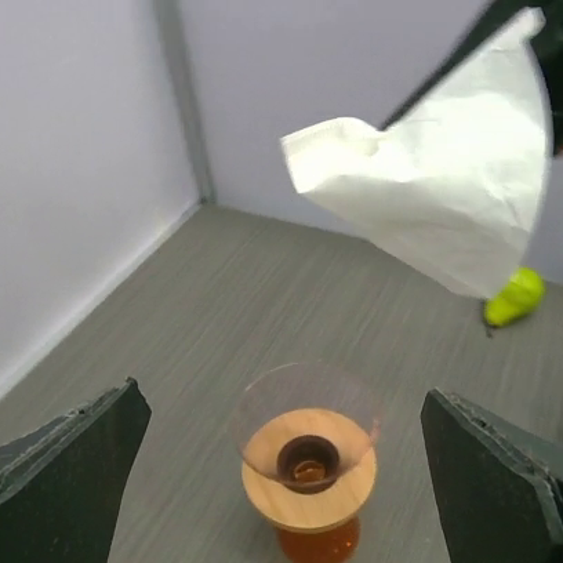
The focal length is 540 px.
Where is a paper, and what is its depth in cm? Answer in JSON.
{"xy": [445, 186], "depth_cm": 19.4}
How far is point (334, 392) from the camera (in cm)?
47.9
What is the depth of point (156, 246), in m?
0.95
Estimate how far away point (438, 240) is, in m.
0.21
